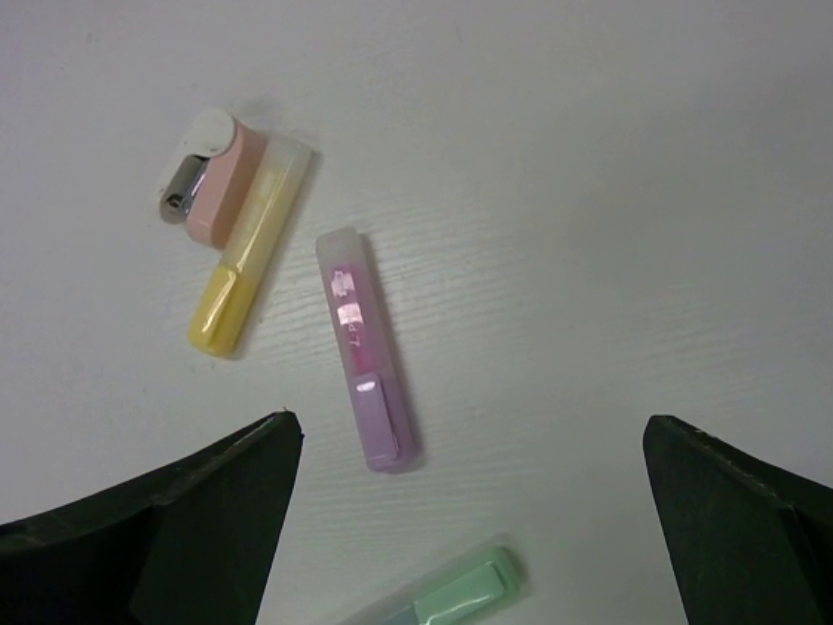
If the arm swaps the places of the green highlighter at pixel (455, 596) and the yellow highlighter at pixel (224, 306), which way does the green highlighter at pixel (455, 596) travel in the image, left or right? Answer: left
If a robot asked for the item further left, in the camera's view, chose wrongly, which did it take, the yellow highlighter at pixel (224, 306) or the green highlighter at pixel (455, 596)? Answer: the green highlighter
